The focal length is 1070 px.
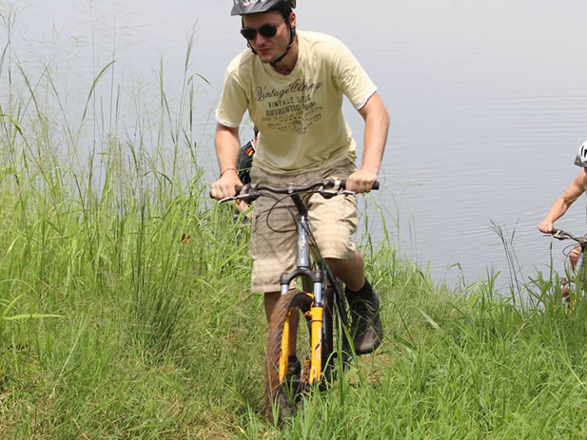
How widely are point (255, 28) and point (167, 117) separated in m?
1.74

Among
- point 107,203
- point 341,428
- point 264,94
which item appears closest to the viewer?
point 341,428

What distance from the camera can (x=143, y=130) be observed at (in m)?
6.05

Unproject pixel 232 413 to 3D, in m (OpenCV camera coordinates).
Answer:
(-0.26, 0.83, 4.61)

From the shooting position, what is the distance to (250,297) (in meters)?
6.09

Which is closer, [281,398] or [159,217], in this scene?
[281,398]

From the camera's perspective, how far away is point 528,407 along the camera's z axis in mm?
4334

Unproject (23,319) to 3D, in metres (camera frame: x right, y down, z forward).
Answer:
(-1.11, 0.41, 4.37)

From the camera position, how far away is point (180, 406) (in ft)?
14.6

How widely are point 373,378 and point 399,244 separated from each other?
359 cm

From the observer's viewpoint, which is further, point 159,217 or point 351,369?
point 159,217

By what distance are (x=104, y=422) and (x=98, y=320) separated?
23.7 inches

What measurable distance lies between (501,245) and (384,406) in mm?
7082

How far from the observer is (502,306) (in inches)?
222

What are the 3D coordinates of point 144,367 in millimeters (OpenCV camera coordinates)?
(-634, 626, 4542)

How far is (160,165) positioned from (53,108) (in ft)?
2.78

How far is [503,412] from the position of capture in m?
4.30

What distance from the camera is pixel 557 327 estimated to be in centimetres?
514

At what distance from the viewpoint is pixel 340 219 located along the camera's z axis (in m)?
4.85

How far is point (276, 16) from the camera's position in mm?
4553

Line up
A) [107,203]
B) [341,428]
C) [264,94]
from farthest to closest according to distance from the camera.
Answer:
[107,203] > [264,94] > [341,428]

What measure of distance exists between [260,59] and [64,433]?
1.88m

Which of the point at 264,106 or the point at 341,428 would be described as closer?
the point at 341,428
